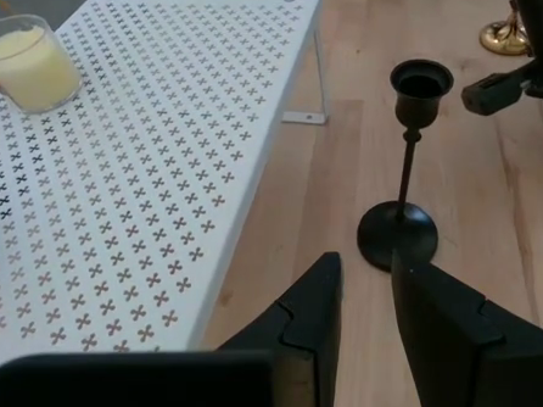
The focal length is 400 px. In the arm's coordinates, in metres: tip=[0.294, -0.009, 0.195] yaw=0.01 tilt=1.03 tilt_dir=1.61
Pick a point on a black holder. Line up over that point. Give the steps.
Black holder: at (397, 228)
Where the gripper would land: (359, 344)
Offset right in the picture ≈ 0.040 m
Offset up in the picture ≈ 0.135 m
Picture right, in the arm's axes = (cos(yaw), sin(yaw)) = (cos(0.01), sin(0.01)) = (1.000, 0.010)
Picture up, in the arm's axes = (-sin(yaw), cos(yaw)) = (-0.010, 1.000)
Move = offset right * picture right + offset up * picture up = 0.040 * (1.000, 0.010) + 0.135 * (-0.010, 1.000) = (0.039, 0.135) m
New position = tip + move = (0.294, -0.009) + (0.039, 0.135) = (0.333, 0.126) m
Distance to move = sqrt(0.039^2 + 0.135^2) = 0.141 m
Lined up to begin with (within 0.02 m)? 0.141 >= 0.02, so no
